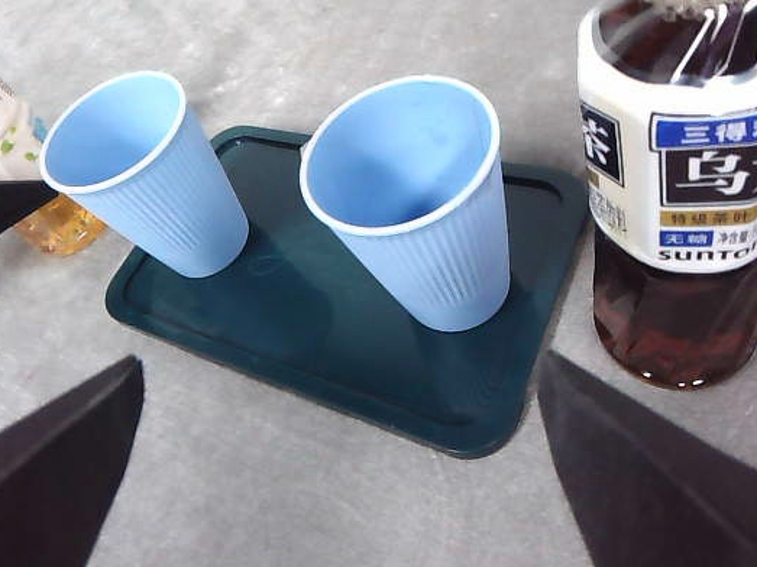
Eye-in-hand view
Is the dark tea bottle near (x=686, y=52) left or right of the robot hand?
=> right
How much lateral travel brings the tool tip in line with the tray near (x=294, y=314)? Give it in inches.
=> left by 1
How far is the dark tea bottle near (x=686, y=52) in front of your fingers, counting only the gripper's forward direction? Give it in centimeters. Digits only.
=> 5
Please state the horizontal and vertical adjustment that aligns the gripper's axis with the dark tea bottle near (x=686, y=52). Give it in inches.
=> right by 3, up by 2
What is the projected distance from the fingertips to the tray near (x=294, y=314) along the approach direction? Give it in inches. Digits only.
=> 8
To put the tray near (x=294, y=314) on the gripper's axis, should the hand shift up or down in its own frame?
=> down
